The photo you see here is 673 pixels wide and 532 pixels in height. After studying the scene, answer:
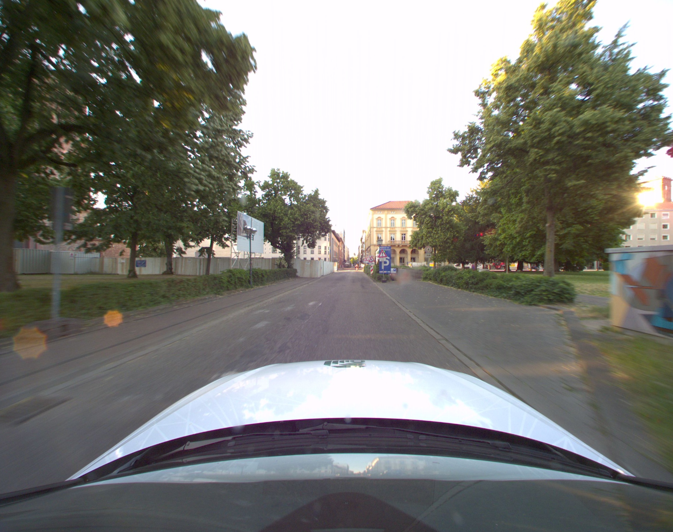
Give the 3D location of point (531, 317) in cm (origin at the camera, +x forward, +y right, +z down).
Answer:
(690, 521, 143)

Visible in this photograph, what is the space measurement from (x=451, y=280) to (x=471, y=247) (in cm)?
2555

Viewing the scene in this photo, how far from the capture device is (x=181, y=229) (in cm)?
1883

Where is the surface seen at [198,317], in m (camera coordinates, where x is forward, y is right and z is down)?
(7.26, -4.11, 1.49)

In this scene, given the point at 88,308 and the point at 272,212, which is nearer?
the point at 88,308

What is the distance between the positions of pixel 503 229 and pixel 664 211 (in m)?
83.4

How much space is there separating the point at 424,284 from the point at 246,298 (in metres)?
12.9

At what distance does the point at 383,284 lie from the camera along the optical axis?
67.8 feet

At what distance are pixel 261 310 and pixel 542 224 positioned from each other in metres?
19.5

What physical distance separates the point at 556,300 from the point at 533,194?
1037cm

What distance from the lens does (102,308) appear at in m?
6.68

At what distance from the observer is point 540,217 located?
1732 cm

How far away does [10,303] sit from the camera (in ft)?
16.0

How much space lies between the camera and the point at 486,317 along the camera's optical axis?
7.12 meters

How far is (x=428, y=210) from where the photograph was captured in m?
34.4

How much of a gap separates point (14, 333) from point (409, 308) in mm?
9706

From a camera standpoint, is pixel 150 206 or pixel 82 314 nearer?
pixel 82 314

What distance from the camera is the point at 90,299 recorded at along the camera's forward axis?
631cm

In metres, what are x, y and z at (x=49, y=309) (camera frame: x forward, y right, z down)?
(5.44, -6.31, 0.96)

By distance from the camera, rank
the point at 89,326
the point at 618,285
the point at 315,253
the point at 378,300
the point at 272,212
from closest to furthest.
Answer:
the point at 618,285
the point at 89,326
the point at 378,300
the point at 272,212
the point at 315,253

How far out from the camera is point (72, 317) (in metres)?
5.44

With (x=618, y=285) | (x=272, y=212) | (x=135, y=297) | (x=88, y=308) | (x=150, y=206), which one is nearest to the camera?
(x=618, y=285)

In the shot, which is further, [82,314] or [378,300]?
[378,300]
